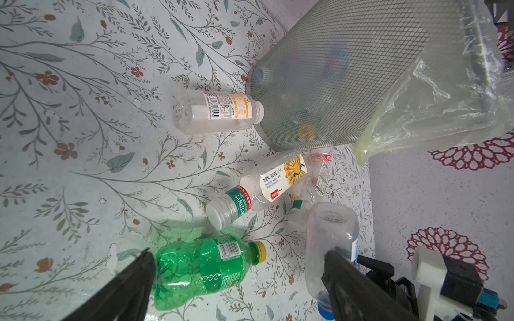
Q1. If I slice the image with a vertical cut through the gripper, which piece, left or right, would not contain the blue label at (354, 250)?
A1. left

Q2. Horizontally in the camera view, the space between the blue label at (354, 250) and the small green-banded bottle at (231, 207) lies on which side of the small green-banded bottle at (231, 207), left or right?
A2. right

Q3. Compared with the small green-banded bottle at (231, 207), does the green bottle at (200, 269) have more room between it and the photo's top edge?
A3. yes

